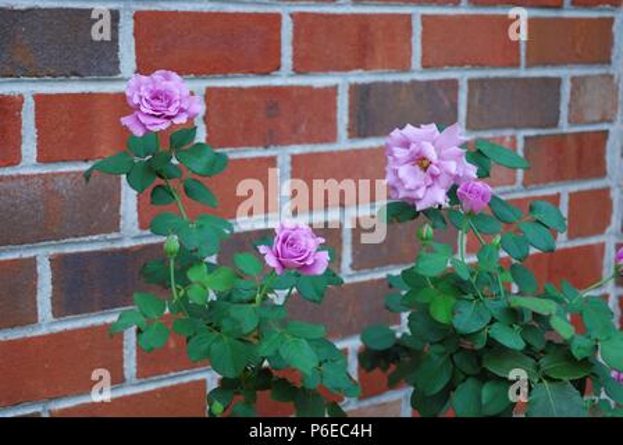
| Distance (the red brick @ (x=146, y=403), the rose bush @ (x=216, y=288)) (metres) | 0.27 |
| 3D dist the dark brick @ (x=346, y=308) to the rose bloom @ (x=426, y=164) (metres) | 0.35 |
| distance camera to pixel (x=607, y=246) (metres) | 1.87 |
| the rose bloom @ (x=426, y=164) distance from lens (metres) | 1.35 |
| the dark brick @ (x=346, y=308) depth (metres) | 1.66 |
